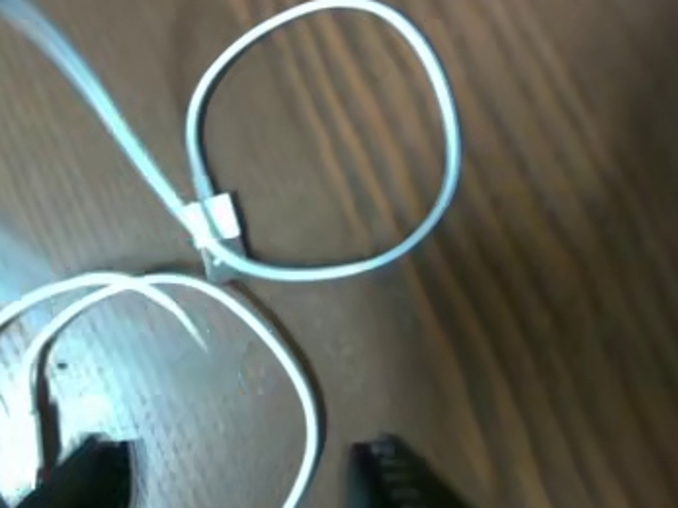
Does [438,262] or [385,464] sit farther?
[438,262]

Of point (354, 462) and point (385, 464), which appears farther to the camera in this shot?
point (354, 462)

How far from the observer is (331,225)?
19.7 centimetres

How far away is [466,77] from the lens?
0.20 meters

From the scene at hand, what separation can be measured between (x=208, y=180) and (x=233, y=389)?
0.214ft

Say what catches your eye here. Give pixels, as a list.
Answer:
- white cable [450,114]

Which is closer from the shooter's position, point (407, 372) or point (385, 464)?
point (385, 464)

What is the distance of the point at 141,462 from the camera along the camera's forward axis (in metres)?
0.19

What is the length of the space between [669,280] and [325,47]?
124 millimetres

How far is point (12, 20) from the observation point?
0.628ft

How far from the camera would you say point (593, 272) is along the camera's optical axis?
203mm

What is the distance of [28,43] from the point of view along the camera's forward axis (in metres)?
0.19

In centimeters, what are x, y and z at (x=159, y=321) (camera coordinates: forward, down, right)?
(19.3, 2.1, -5.6)

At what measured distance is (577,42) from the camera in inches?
8.04

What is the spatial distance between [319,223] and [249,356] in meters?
0.05

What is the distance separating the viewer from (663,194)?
0.672ft

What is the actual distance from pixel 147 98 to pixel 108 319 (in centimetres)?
7.1

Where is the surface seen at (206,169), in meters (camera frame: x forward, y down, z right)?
(0.194, -0.027, -0.042)
